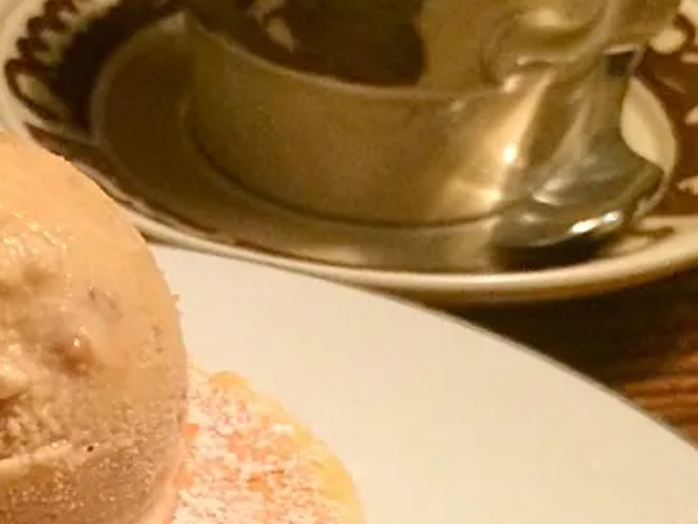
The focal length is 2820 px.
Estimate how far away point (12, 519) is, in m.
0.31
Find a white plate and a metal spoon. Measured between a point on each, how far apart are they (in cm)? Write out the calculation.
White plate: at (135, 124), depth: about 47.0 cm
Metal spoon: at (585, 181), depth: about 44.3 cm
Offset across the image: about 7.2 cm
Depth offset = 47.0 - 44.3 = 2.7 cm
Distance = sqrt(offset across the image^2 + depth offset^2) = sqrt(7.2^2 + 2.7^2) = 7.7 cm
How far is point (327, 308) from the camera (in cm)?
39.9
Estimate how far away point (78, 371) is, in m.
0.31
